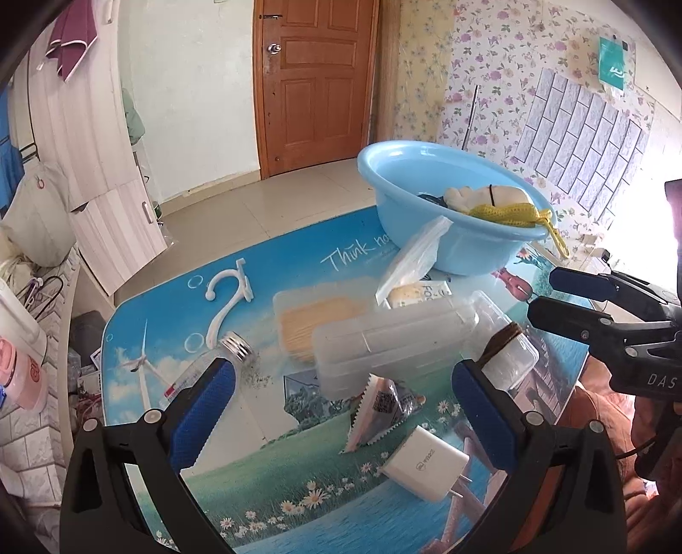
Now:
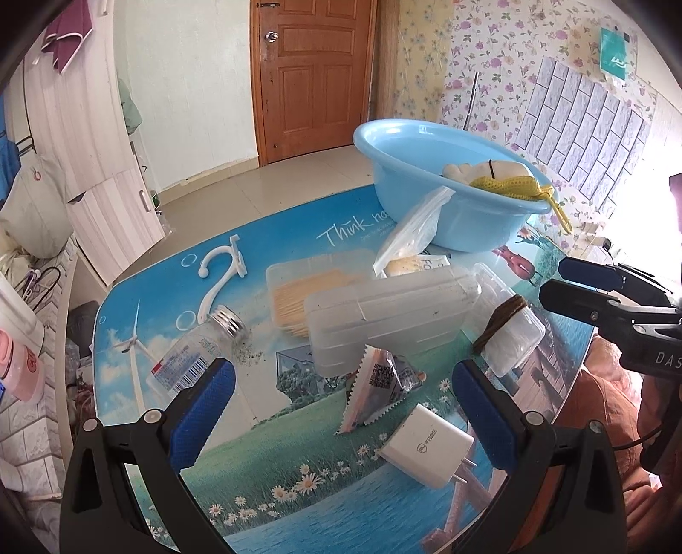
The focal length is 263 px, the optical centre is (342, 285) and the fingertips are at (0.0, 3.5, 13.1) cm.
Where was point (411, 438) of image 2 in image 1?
[411, 457]
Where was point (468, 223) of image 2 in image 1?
[467, 248]
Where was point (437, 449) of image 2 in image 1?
[434, 467]
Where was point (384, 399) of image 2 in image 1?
[386, 423]
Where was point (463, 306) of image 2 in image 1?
[461, 335]
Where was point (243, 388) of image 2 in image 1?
[252, 410]
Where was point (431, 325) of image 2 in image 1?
[430, 353]
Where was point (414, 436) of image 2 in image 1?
[414, 455]
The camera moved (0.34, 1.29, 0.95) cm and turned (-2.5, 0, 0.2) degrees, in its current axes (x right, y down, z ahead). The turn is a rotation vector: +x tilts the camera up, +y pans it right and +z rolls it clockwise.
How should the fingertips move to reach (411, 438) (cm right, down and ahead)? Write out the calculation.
Same point in image 1: (411, 457)
Lens distortion: too large to triangulate
Depth by eye ≈ 12.7 cm
Right of the camera ≈ 3.9 cm
Down from the camera ≈ 8.7 cm
From the fingertips = (right, down, depth) - fingertips = (3.9, 8.7, 12.7) - (0.0, 3.5, 13.1) = (3.9, 5.2, -0.4) cm
Between the fingers? no
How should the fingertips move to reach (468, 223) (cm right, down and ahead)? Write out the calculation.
Same point in image 1: (467, 248)
Lens distortion: too large to triangulate
Depth by eye ≈ 21.6 cm
Right of the camera ≈ 11.5 cm
Down from the camera ≈ -5.7 cm
From the fingertips = (right, down, depth) - fingertips = (11.5, -5.7, 21.6) - (0.0, 3.5, 13.1) = (11.5, -9.2, 8.5) cm
Between the fingers? no
